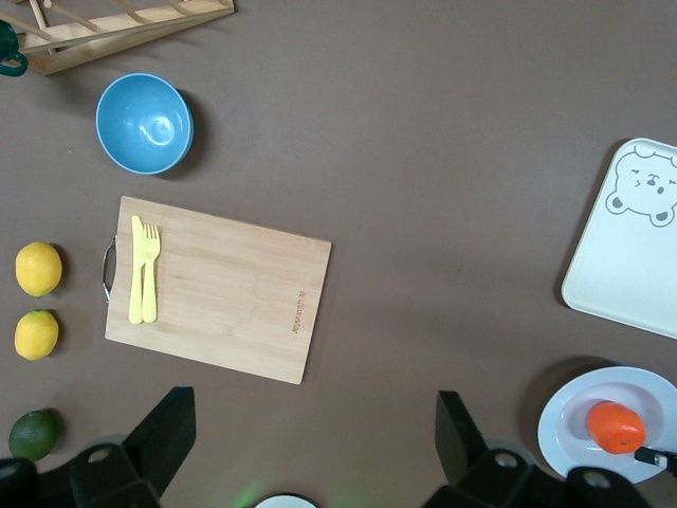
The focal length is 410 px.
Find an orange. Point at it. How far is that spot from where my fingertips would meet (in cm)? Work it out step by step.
Where the fingertips would meet: at (316, 413), depth ~ 16.4 cm
Orange: at (615, 425), depth ~ 61.1 cm
Forward = object depth - fingertip depth = 61.1 - 16.4 = 44.7 cm
Right of the fingertips ~ 42.2 cm
Down from the fingertips ~ 19.0 cm
Total distance = sqrt(forward**2 + right**2 + down**2) = sqrt(44.7**2 + 42.2**2 + 19.0**2) = 64.3 cm
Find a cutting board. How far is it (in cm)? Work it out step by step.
Position in the image: (238, 285)
Opposite edges: (115, 268), (315, 313)
Span in the image = sqrt((315 - 115)**2 + (313 - 268)**2) = 205 px
Actual span ~ 32.5 cm
Depth = focal length * actual span / span in the image = 410 * 32.5 / 205 = 65.0 cm
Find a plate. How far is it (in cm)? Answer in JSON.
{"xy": [567, 445], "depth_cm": 66.2}
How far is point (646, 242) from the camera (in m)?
0.612
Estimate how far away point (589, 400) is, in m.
0.650
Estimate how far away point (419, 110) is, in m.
0.595
